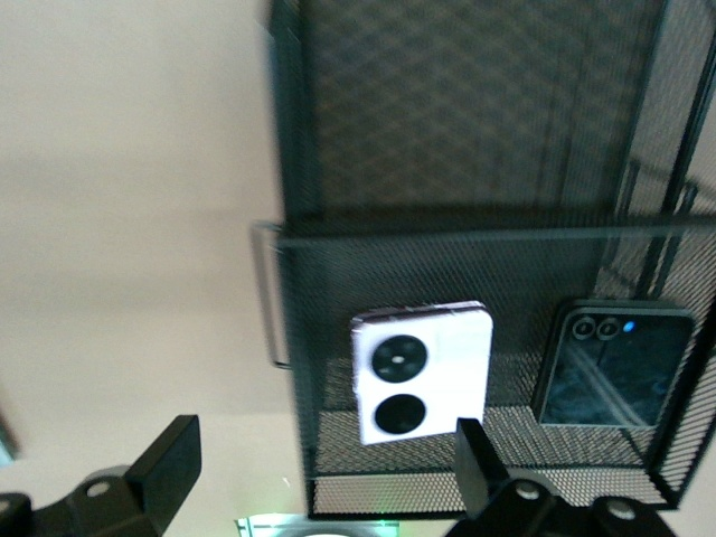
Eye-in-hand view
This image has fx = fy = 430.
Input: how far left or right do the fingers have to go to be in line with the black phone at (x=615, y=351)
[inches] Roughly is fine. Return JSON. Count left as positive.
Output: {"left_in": -6}
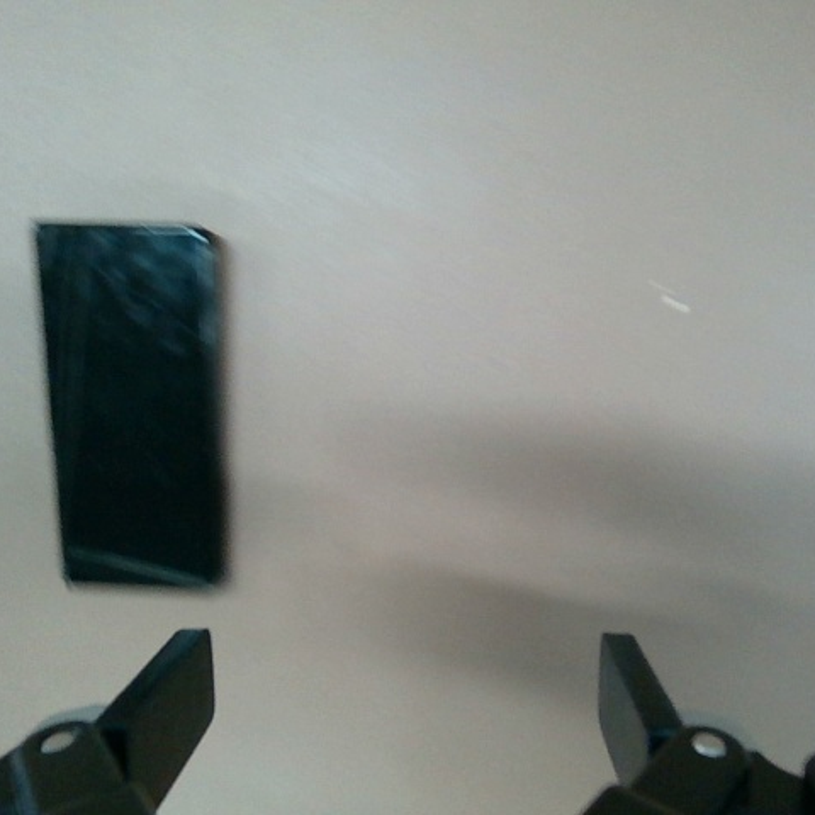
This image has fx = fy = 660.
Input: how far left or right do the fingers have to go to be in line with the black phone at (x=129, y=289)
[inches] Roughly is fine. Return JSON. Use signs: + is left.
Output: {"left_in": 5}
